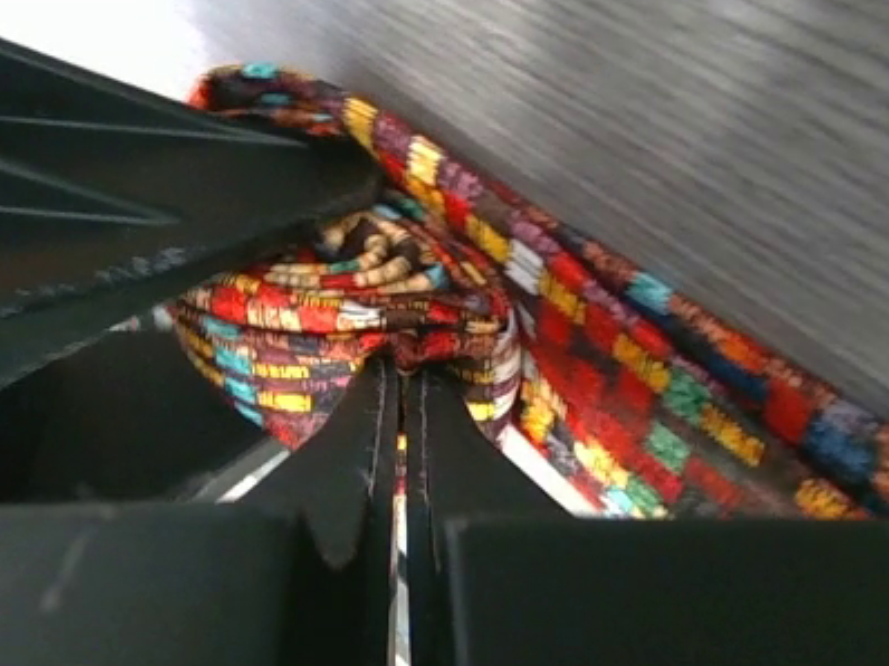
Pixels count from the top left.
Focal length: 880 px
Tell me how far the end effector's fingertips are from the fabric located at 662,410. 4.7 cm
